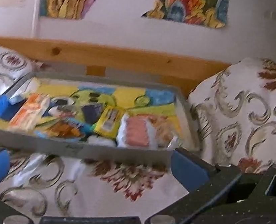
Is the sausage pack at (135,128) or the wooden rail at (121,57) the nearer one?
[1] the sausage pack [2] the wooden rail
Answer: [1]
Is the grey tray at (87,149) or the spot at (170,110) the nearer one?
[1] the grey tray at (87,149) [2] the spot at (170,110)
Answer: [1]
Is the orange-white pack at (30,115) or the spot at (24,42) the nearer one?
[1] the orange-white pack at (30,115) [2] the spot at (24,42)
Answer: [1]
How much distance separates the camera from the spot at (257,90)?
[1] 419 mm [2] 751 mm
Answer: [1]
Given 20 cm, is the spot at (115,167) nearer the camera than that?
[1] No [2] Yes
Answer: [1]
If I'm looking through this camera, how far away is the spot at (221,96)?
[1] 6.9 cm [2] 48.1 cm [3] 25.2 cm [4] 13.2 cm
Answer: [2]
